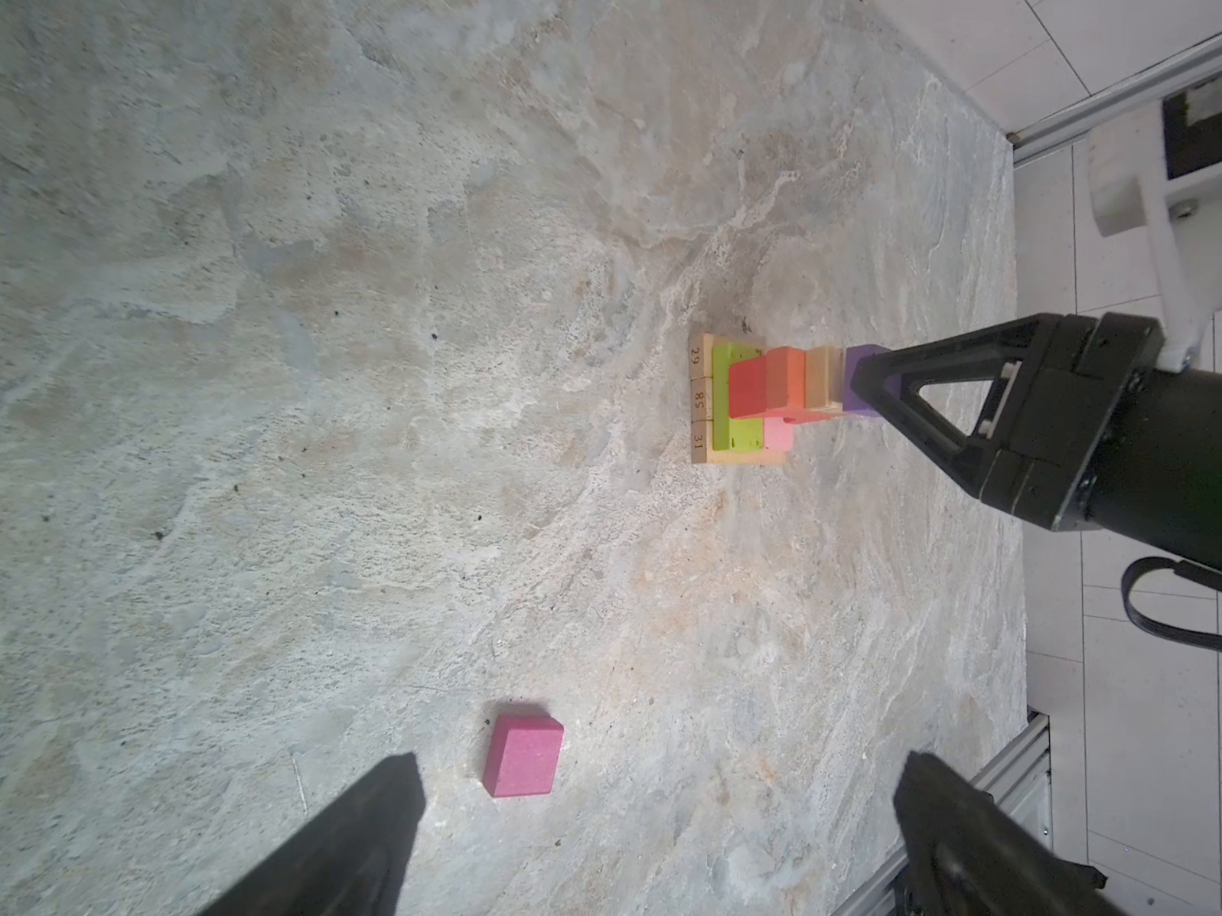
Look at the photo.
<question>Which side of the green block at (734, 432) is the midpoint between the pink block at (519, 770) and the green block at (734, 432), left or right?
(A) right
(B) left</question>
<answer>(B) left</answer>
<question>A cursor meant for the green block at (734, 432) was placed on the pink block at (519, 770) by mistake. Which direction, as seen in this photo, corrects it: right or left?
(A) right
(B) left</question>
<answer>(A) right</answer>
